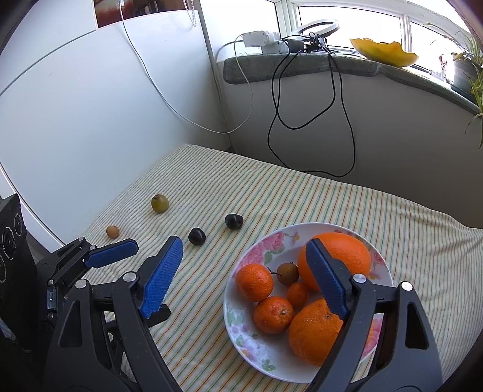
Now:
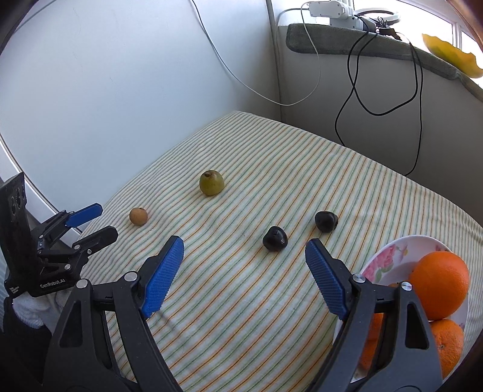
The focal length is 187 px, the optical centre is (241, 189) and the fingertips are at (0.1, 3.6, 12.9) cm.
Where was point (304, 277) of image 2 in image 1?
[217, 262]
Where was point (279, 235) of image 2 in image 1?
[198, 234]
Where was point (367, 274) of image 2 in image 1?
[255, 254]
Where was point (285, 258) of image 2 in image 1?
[204, 249]
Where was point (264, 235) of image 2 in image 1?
[189, 234]
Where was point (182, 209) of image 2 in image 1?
[141, 224]
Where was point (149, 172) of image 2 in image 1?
[119, 200]
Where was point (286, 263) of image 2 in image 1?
[205, 252]
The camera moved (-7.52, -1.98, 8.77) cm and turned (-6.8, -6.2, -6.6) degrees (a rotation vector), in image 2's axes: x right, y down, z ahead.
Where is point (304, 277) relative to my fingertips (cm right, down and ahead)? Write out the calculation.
Match in image 1: (217, 262)
Lens distortion: too large to triangulate
Depth by eye ≈ 15.5 cm
Right of the camera ≈ 6.0 cm
Down from the camera ≈ 8.4 cm
From the fingertips = (right, down, depth) - fingertips = (6.0, 8.4, 15.5) - (0.1, 3.6, 12.9) = (5.9, 4.8, 2.6) cm
Is that point where the fingertips would close? no
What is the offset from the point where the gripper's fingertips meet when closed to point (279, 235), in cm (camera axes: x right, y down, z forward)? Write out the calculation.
Match in image 1: (198, 234)
Lens distortion: too large to triangulate
Depth by eye ≈ 17.5 cm
Right of the camera ≈ 3.8 cm
Down from the camera ≈ 4.5 cm
From the fingertips = (right, down, depth) - fingertips = (3.8, 4.5, 17.5) - (0.1, 3.6, 12.9) = (3.7, 0.9, 4.6) cm
Is that point where the fingertips would close? no
